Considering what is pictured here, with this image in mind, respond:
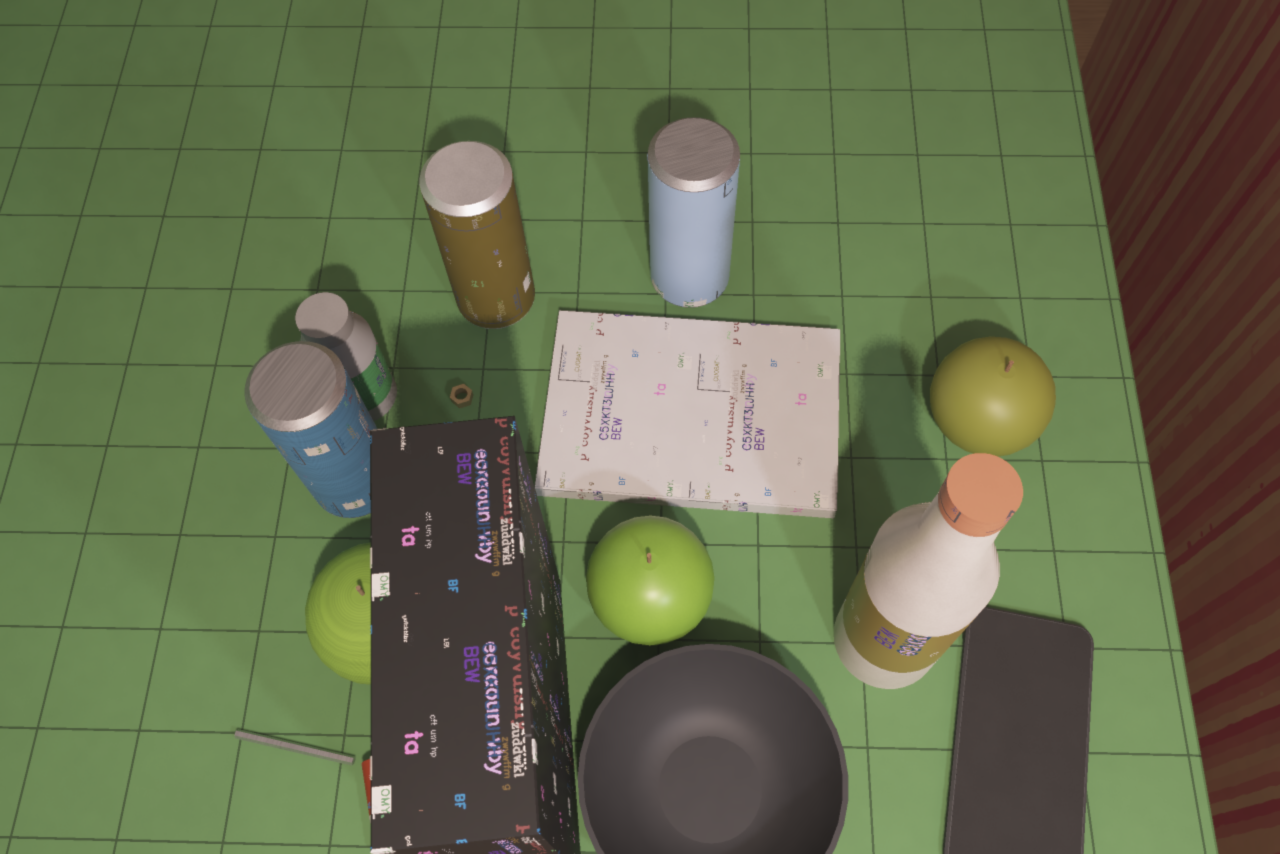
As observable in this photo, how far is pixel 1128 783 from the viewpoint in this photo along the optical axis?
2.067 feet

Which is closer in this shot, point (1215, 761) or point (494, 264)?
point (494, 264)

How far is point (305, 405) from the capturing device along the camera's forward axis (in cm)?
59.0

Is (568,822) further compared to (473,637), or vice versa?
(568,822)

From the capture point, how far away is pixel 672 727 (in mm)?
642

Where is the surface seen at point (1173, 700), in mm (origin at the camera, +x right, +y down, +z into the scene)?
(302, 155, 649)

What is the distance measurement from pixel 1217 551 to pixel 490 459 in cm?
82.6

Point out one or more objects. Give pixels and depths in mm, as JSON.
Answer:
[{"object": "bowl", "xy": [712, 760], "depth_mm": 636}]

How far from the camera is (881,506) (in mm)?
702

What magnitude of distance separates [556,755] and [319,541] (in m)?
0.253

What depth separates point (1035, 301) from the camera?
2.499 ft

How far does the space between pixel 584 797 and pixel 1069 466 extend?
36.0 centimetres

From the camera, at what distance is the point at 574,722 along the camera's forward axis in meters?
0.651

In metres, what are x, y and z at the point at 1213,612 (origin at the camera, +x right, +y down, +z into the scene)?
(0.524, 0.170, 1.048)

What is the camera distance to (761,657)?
0.617 m

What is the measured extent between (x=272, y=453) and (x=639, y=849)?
33.4cm

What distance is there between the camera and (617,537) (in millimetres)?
634

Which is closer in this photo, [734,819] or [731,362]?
[734,819]
